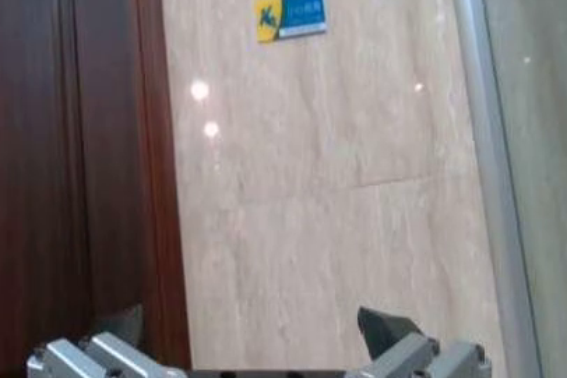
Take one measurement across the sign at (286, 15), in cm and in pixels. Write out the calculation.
Actual size ~ 12.4 cm
Edge pixels: (256, 20), (324, 9)
Size in pixels = sqrt((324 - 256)**2 + (20 - 9)**2) = 69 px
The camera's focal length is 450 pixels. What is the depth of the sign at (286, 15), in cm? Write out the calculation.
Depth = focal length * actual size / size in pixels = 450 * 12.4 / 69 = 80.9 cm
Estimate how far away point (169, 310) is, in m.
0.724
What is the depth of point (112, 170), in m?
0.864
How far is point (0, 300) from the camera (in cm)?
84.5
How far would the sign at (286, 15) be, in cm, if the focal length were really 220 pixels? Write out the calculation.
Depth = focal length * actual size / size in pixels = 220 * 12.4 / 69 = 39.5 cm
